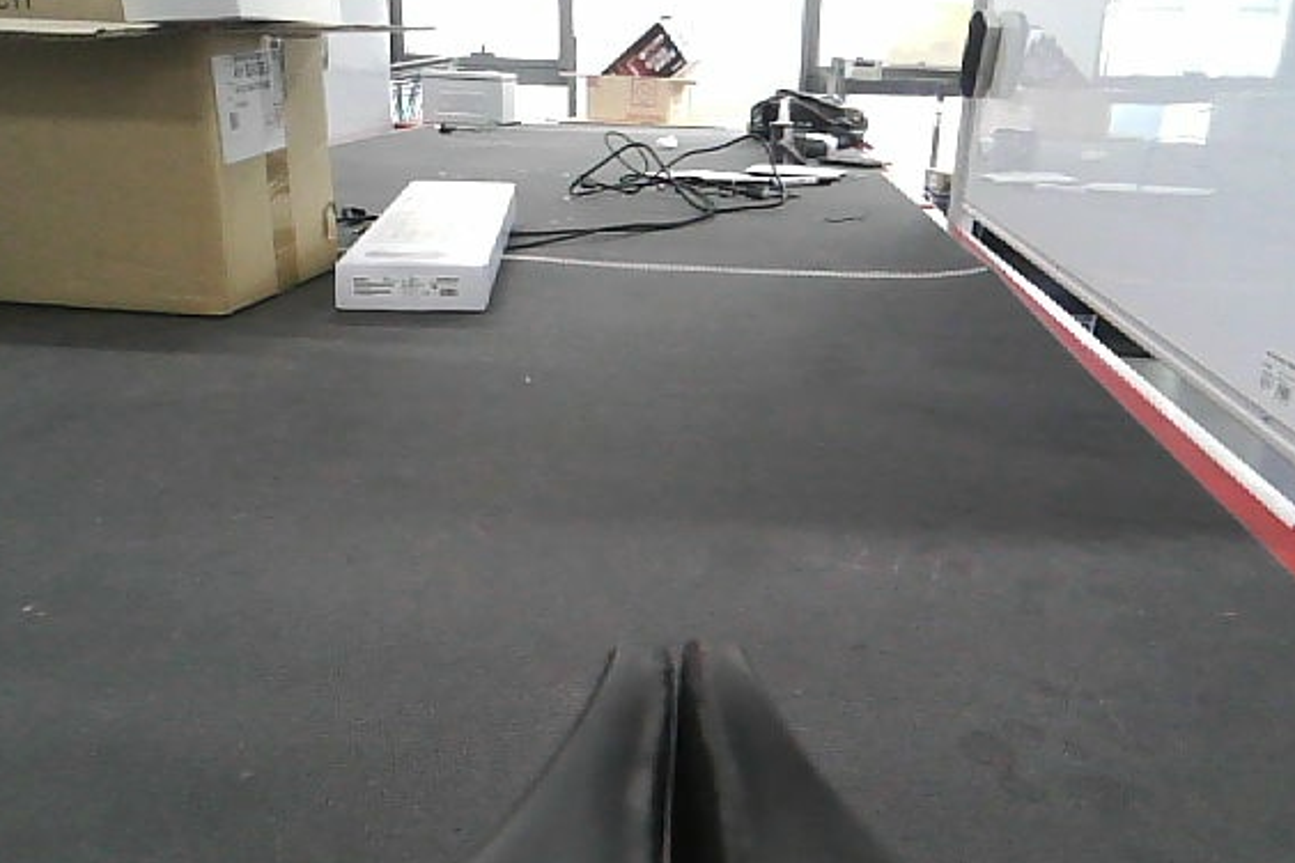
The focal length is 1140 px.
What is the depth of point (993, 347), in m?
1.00
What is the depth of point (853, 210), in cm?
176.6
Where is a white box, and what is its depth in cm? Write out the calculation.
Pixel: (430, 255)
Edges: (352, 246), (503, 246)
Size in pixels = 503 − 352 = 151 px
Real size ≈ 14.7 cm
Distance from the camera = focal length × real size ÷ size in pixels = 1140 × 14.7 ÷ 151 = 111.0 cm
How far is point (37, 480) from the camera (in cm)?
65.6
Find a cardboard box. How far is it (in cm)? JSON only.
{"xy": [97, 193], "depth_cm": 98.4}
